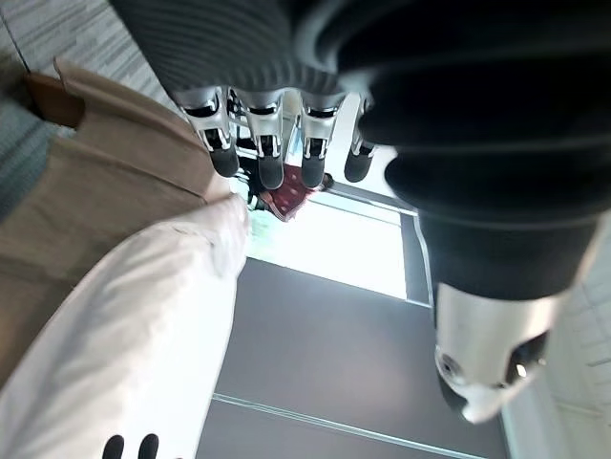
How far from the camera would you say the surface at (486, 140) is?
50 millimetres.
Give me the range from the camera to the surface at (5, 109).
665 millimetres.
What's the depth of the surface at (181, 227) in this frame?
524 millimetres.
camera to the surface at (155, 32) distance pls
69 millimetres.
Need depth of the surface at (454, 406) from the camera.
94 millimetres.
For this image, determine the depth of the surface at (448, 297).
77 millimetres.
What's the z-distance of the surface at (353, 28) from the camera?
56 millimetres.
